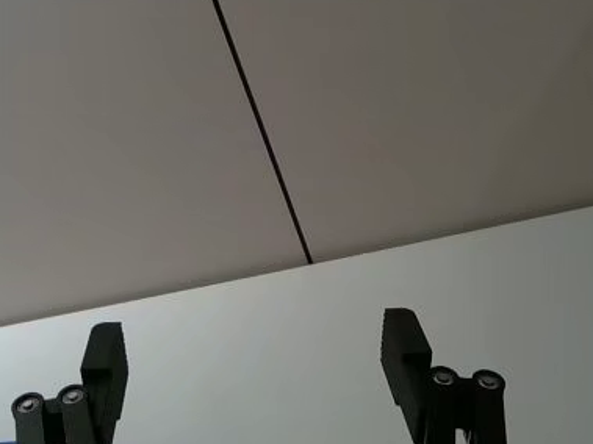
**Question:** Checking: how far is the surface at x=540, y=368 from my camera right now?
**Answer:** 40.4 centimetres

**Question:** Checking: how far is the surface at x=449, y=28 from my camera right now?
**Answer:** 46.2 centimetres

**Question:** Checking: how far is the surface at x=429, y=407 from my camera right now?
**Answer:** 14.9 centimetres

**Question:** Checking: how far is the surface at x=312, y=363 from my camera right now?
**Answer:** 46.7 centimetres

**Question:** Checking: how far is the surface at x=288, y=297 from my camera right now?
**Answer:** 54.3 centimetres

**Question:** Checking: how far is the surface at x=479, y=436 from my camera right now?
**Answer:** 13.8 centimetres

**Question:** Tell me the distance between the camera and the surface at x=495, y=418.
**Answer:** 14.3 centimetres

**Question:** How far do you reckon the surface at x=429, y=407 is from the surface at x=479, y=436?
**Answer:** 1.3 centimetres

